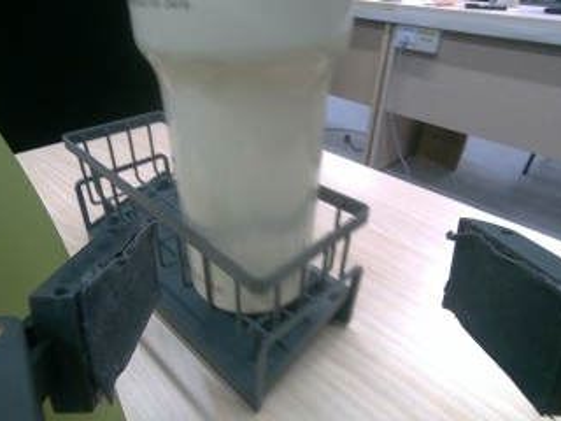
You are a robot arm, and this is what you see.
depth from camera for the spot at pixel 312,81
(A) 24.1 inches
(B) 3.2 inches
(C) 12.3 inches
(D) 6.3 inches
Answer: (D) 6.3 inches
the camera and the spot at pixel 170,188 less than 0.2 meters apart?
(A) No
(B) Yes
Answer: (A) No
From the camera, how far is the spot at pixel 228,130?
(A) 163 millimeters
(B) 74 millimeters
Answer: (A) 163 millimeters
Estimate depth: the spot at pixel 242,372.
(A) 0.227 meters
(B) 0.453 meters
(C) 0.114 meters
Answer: (A) 0.227 meters
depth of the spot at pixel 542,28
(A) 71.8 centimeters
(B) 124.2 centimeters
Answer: (B) 124.2 centimeters
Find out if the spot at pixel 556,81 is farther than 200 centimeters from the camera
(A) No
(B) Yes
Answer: (A) No
